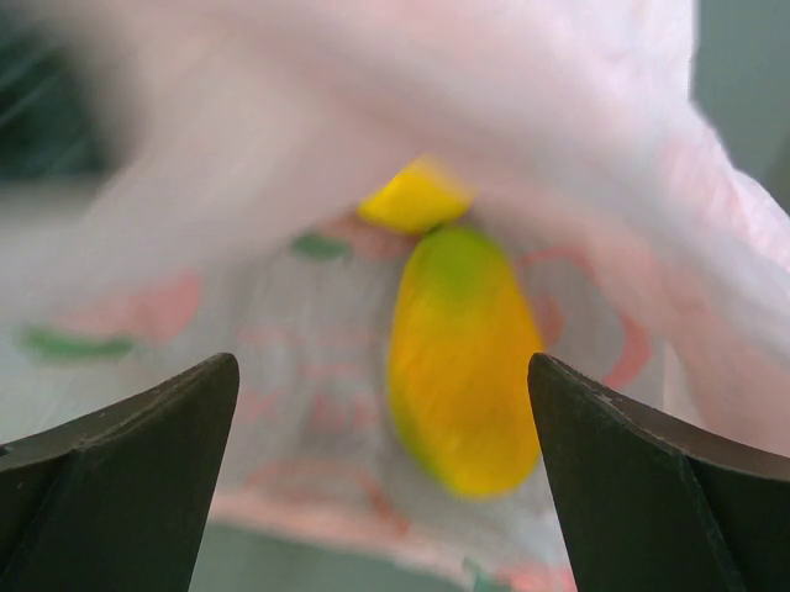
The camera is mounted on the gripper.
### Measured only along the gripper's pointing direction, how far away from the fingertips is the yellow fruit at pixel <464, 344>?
32 millimeters.

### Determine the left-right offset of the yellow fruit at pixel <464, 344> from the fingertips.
Right by 32 millimeters.

